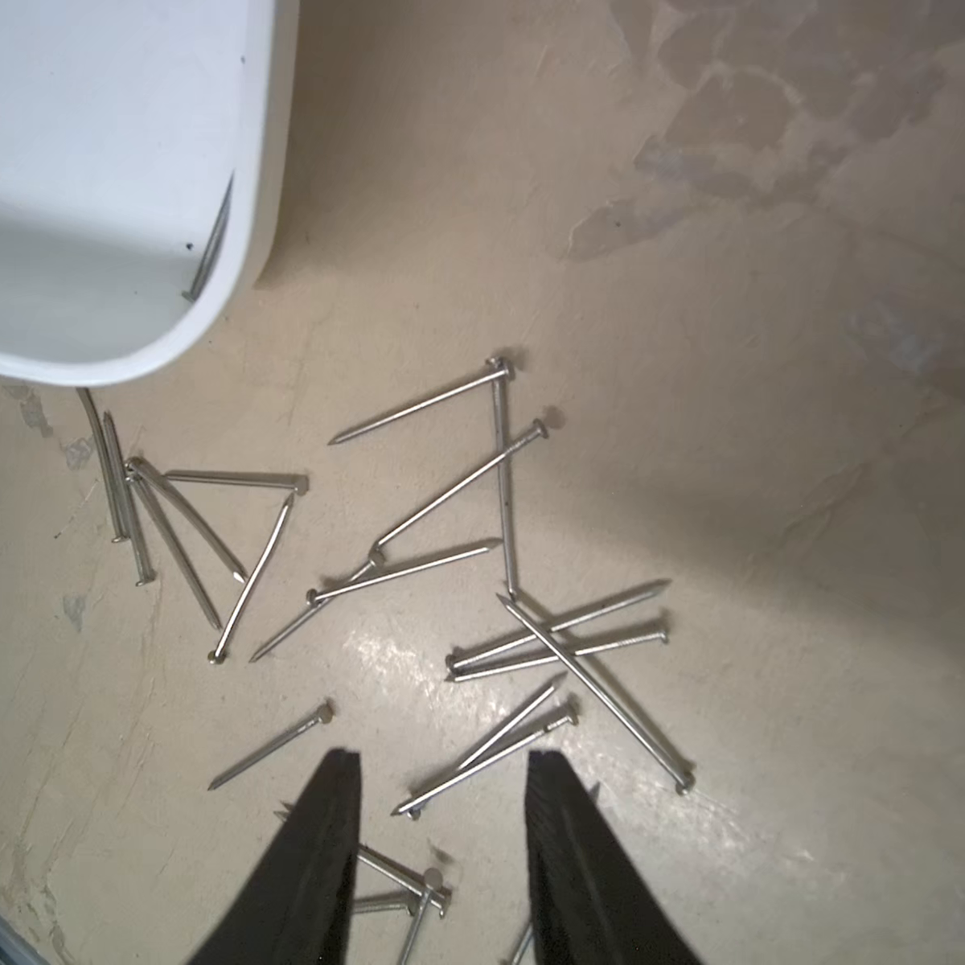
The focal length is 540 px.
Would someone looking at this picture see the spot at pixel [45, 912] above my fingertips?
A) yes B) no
B
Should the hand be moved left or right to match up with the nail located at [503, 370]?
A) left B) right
B
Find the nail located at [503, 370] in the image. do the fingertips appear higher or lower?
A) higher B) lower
B
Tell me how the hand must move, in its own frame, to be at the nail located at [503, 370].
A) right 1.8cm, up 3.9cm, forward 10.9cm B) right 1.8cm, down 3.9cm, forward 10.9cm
A
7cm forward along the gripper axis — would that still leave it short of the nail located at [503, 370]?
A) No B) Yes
B
